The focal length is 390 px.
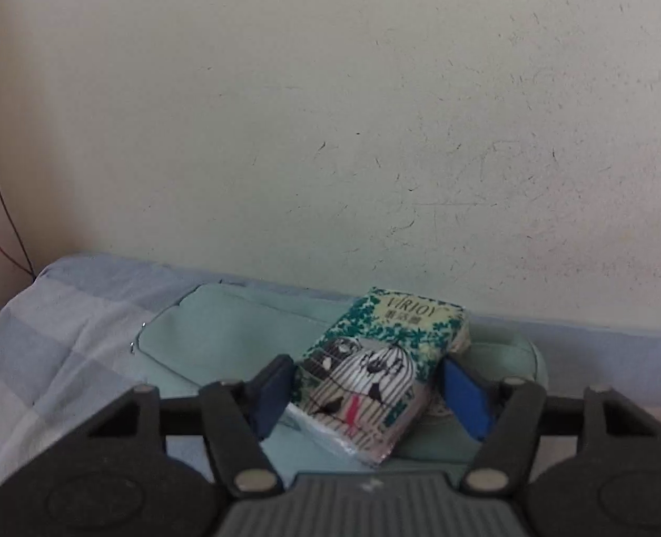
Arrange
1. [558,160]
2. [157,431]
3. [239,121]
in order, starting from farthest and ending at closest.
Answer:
[239,121] → [558,160] → [157,431]

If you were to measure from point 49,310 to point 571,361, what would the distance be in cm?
41.5

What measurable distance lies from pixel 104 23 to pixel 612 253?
353mm

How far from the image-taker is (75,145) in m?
0.279

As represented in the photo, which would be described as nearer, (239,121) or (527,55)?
(527,55)

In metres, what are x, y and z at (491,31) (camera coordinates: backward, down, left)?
(-0.138, -0.104, -0.067)

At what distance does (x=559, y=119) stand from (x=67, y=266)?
44.8cm

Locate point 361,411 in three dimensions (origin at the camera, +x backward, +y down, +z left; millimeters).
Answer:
(-120, 46, -9)

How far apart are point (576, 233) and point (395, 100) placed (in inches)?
4.59

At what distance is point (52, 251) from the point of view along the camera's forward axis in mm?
406

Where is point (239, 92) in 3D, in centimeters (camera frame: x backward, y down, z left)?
(-20.2, -9.8, 5.3)

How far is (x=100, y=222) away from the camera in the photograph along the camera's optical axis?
32.8 centimetres

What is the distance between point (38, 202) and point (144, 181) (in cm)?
21.6

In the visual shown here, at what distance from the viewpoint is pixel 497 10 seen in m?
0.131

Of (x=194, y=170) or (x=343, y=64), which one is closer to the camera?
(x=343, y=64)

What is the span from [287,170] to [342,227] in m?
0.047

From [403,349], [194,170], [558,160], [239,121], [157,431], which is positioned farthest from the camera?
[194,170]

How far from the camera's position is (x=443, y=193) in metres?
0.196

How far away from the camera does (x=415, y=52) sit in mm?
157

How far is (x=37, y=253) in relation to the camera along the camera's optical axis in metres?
0.431

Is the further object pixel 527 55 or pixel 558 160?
pixel 558 160

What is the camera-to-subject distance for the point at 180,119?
0.745ft

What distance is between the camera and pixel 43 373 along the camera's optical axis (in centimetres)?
23.3
